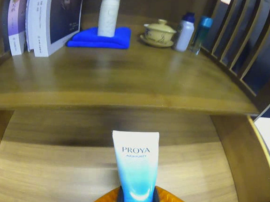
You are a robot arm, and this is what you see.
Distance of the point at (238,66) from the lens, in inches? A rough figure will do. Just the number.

12

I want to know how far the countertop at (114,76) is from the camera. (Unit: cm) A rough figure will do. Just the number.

23

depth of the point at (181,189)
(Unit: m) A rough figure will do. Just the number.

0.20

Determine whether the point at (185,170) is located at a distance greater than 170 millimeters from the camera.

yes

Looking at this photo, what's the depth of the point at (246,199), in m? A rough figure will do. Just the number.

0.16

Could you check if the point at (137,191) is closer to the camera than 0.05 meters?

no

